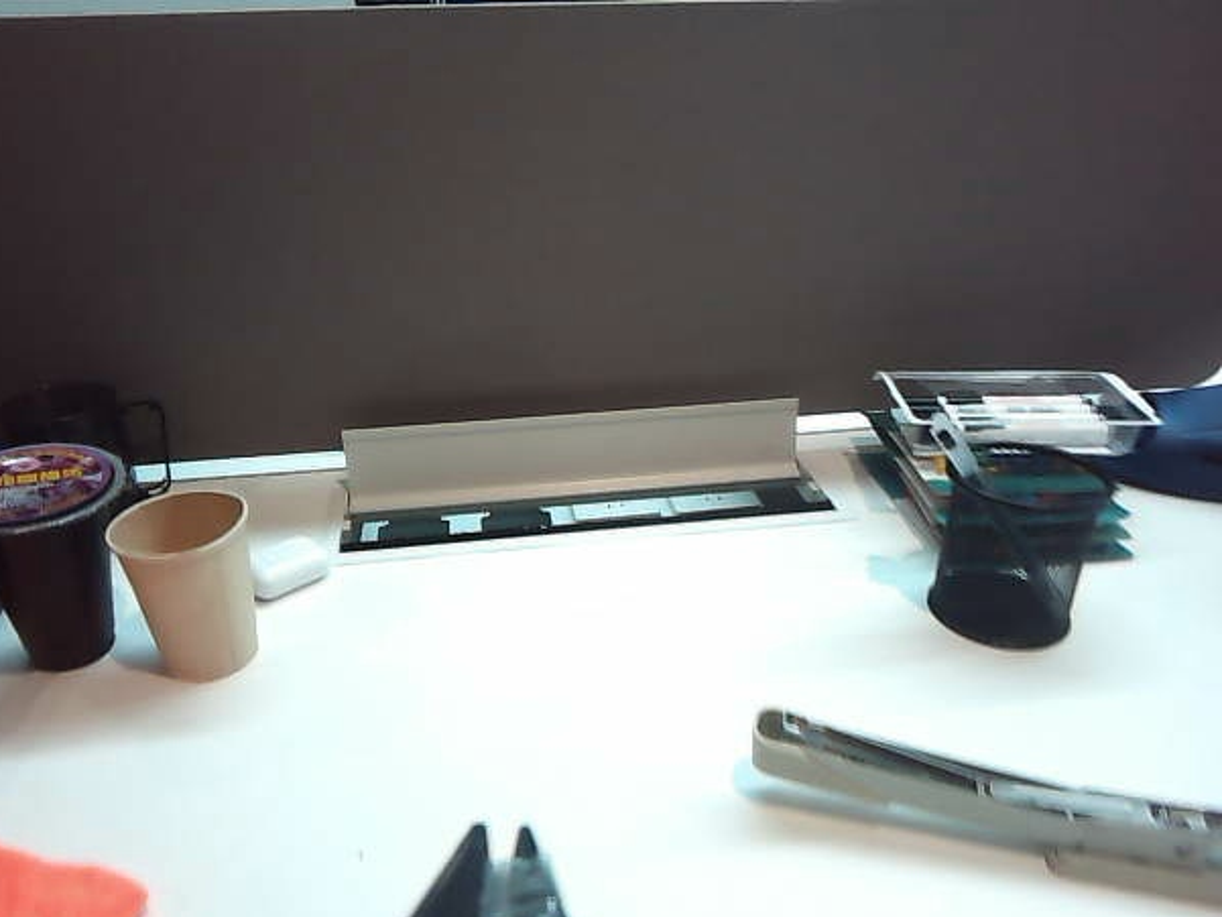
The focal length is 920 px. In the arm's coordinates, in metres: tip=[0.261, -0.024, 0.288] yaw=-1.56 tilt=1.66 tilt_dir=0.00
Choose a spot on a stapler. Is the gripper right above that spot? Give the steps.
Stapler: pixel (979, 789)
Going straight down, the gripper lands: below the picture
Error right in the picture ≈ 0.170 m
Error up in the picture ≈ 0.255 m
Picture right, in the arm's axes = (cos(yaw), sin(yaw)) = (cos(-1.56), sin(-1.56)) = (0.011, -1.000)
Picture up, in the arm's axes = (-sin(yaw), cos(yaw)) = (1.000, 0.011)
Move = error right · picture right + error up · picture up = 0.170 · (0.011, -1.000) + 0.255 · (1.000, 0.011) = (0.257, -0.167) m
Goal = tip + move = (0.261, -0.024) + (0.257, -0.167) = (0.518, -0.191) m
Distance to move = √(0.257² + (-0.167)²) = 0.306 m
Lined up (within 0.02 m)? 0.306 ≥ 0.02, so no
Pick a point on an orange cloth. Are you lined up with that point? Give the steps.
Orange cloth: pixel (13, 903)
Going straight down, the gripper lands: below the picture
Error right in the picture ≈ -0.243 m
Error up in the picture ≈ 0.210 m
Picture right, in the arm's axes = (cos(yaw), sin(yaw)) = (cos(-1.56), sin(-1.56)) = (0.011, -1.000)
Picture up, in the arm's axes = (-sin(yaw), cos(yaw)) = (1.000, 0.011)
Move = error right · picture right + error up · picture up = -0.243 · (0.011, -1.000) + 0.210 · (1.000, 0.011) = (0.207, 0.245) m
Goal = tip + move = (0.261, -0.024) + (0.207, 0.245) = (0.468, 0.221) m
Distance to move = √(0.207² + 0.245²) = 0.321 m
Lined up (within 0.02 m)? 0.321 ≥ 0.02, so no
